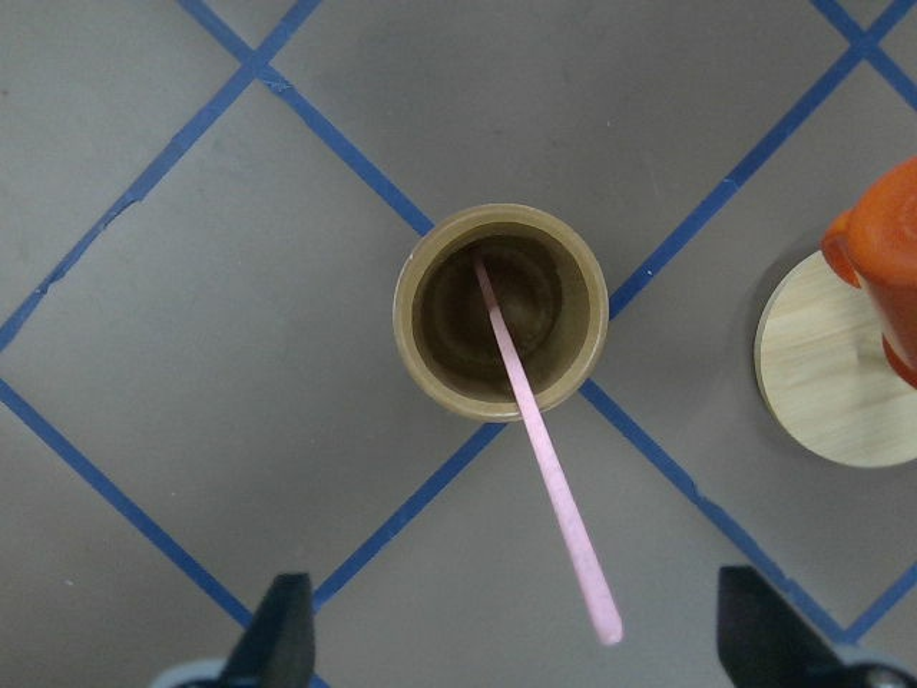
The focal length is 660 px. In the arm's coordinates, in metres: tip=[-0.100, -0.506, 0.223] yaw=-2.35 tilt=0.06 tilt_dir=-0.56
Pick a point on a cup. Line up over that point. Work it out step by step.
Cup: at (870, 242)
Where the gripper would land: (489, 434)
Error right in the picture: about 0.132 m
Error up in the picture: about 0.090 m
Picture right, in the arm's axes = (cos(yaw), sin(yaw)) = (cos(-2.35), sin(-2.35)) = (-0.703, -0.711)
Picture up, in the arm's axes = (-sin(yaw), cos(yaw)) = (0.711, -0.703)
Move = error right * picture right + error up * picture up = 0.132 * (-0.703, -0.711) + 0.090 * (0.711, -0.703) = (-0.029, -0.157) m
Target = tip + move = (-0.100, -0.506) + (-0.029, -0.157) = (-0.129, -0.663) m
Distance to move = sqrt((-0.029)^2 + (-0.157)^2) = 0.160 m
Lined up already (within 0.02 m)? 0.160 >= 0.02, so no
